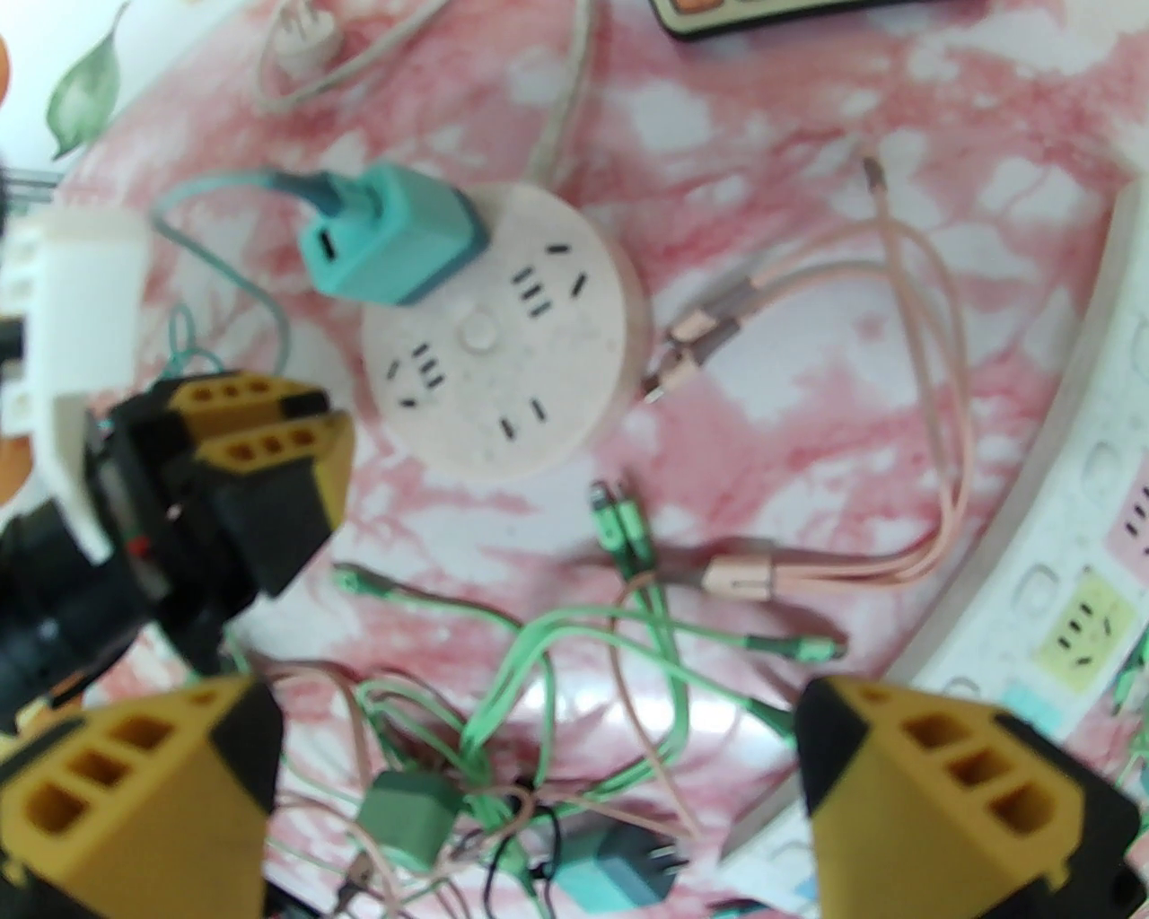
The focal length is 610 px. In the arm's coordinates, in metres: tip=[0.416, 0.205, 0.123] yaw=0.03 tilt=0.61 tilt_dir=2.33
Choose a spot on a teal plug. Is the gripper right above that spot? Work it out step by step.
Teal plug: at (384, 253)
Spot straight below the gripper: (694, 568)
Error right in the picture ≈ -0.070 m
Error up in the picture ≈ 0.097 m
Picture right, in the arm's axes = (cos(yaw), sin(yaw)) = (cos(0.03), sin(0.03)) = (1.000, 0.030)
Picture up, in the arm's axes = (-sin(yaw), cos(yaw)) = (-0.030, 1.000)
Move = error right × picture right + error up × picture up = -0.070 × (1.000, 0.030) + 0.097 × (-0.030, 1.000) = (-0.073, 0.095) m
New position = tip + move = (0.416, 0.205) + (-0.073, 0.095) = (0.343, 0.300) m
Length of the move = √((-0.073)² + 0.095²) = 0.120 m
Lined up (within 0.02 m)? 0.120 ≥ 0.02, so no
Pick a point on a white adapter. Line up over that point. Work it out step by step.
White adapter: at (521, 359)
Spot straight below the gripper: (694, 568)
Error right in the picture ≈ -0.050 m
Error up in the picture ≈ 0.070 m
Picture right, in the arm's axes = (cos(yaw), sin(yaw)) = (cos(0.03), sin(0.03)) = (1.000, 0.030)
Picture up, in the arm's axes = (-sin(yaw), cos(yaw)) = (-0.030, 1.000)
Move = error right × picture right + error up × picture up = -0.050 × (1.000, 0.030) + 0.070 × (-0.030, 1.000) = (-0.052, 0.069) m
New position = tip + move = (0.416, 0.205) + (-0.052, 0.069) = (0.364, 0.274) m
Length of the move = √((-0.052)² + 0.069²) = 0.086 m
Already lined up (within 0.02 m)? 0.086 ≥ 0.02, so no
